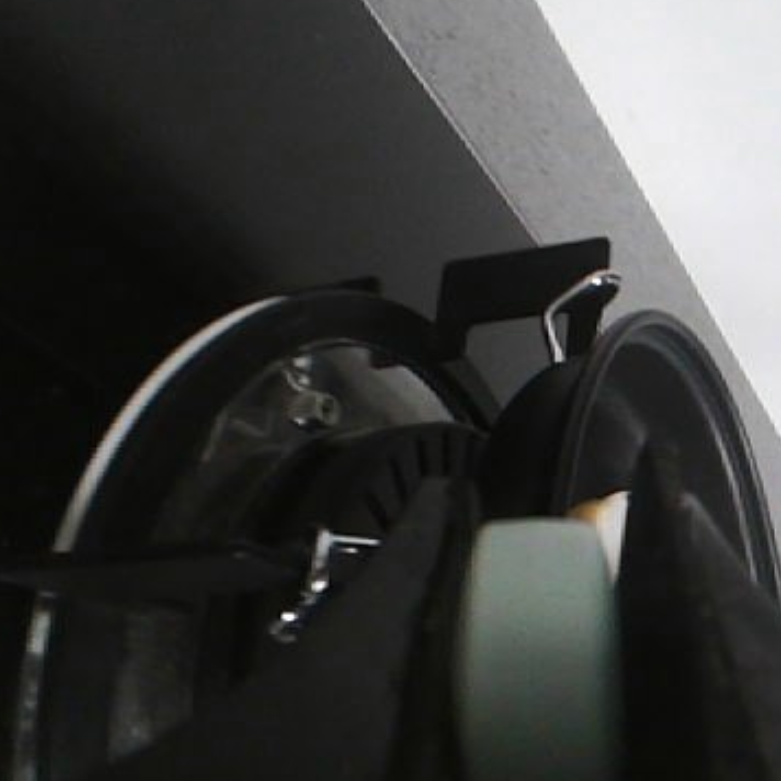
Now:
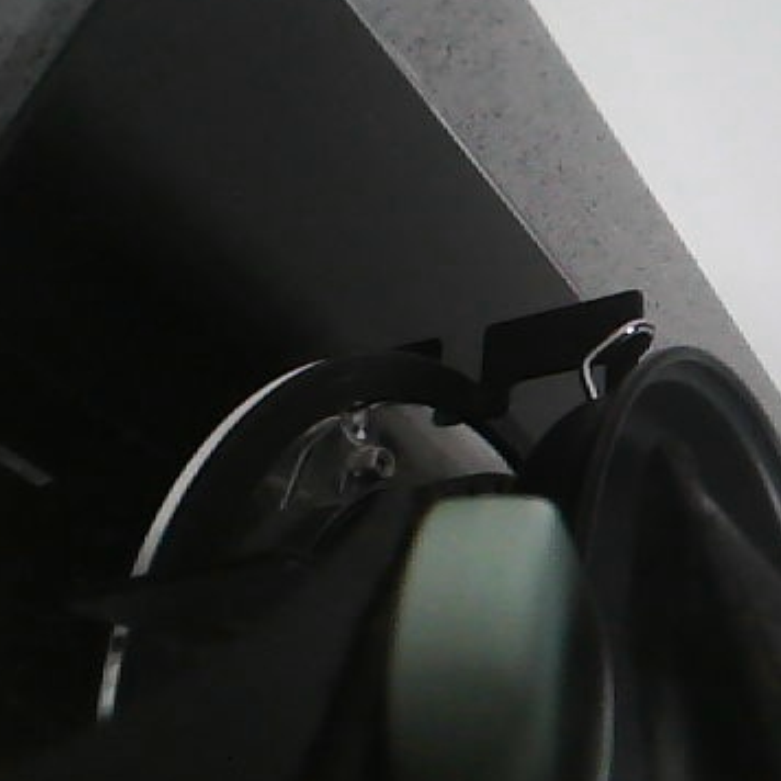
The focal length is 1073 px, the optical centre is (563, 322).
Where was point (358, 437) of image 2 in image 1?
[301, 382]
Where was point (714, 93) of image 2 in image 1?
[672, 22]
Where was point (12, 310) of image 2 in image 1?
out of view
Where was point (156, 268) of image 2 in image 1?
[91, 199]
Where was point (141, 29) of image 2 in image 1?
out of view
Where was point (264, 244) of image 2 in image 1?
[205, 173]
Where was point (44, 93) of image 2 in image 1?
out of view
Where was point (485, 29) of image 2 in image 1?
out of view
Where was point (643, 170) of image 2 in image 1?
[595, 96]
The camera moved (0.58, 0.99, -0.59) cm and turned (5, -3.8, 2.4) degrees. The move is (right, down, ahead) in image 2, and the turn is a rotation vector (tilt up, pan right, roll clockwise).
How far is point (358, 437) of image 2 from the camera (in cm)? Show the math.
Match in image 1: (301, 382)
Lens distortion: small
Without the rotation = (301, 382) rotated by (-5, 3.8, -2.4) degrees = (378, 485)
Disparity in y = 485 - 437 = 48 px
Pixels from centre = 485 - 322 = 163 px
Depth = (focal length · move down - pixels from centre · move ahead) / disparity = (1073 · 0.99 - 163 · (-0.59)) / 48 = (1062.27 - (-96.17)) / 48 = 1158.44 / 48 = 24.1 cm
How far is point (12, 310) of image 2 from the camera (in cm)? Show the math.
Match in image 1: out of view, so can't triangulate
Estimated depth ≈ 19.9 cm
